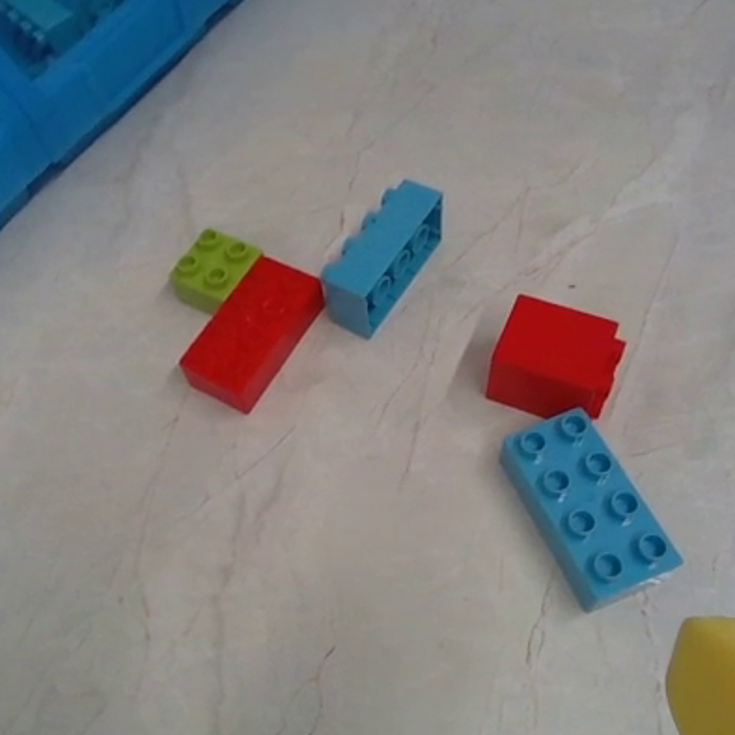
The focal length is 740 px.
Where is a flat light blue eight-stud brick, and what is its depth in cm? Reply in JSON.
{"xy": [588, 508], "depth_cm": 24.5}
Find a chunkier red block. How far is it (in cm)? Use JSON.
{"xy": [554, 355], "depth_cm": 26.5}
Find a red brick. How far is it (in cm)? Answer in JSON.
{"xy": [250, 332], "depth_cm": 30.4}
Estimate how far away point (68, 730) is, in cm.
25.4
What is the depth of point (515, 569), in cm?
26.0
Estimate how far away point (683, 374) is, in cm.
28.8
